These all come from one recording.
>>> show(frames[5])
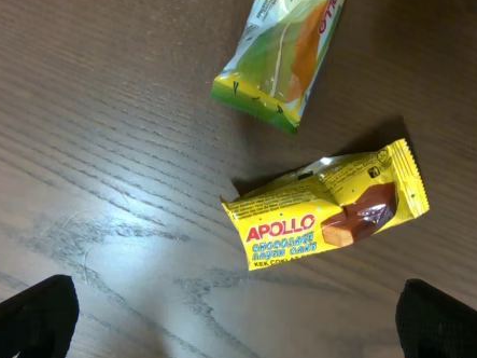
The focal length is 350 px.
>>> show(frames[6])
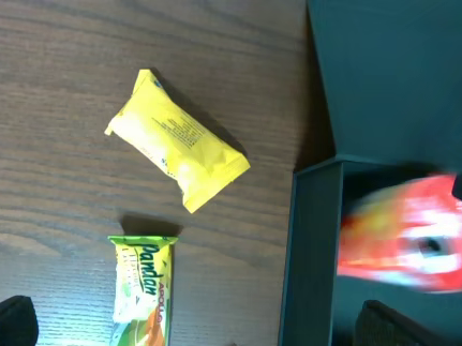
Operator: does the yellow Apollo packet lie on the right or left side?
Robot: left
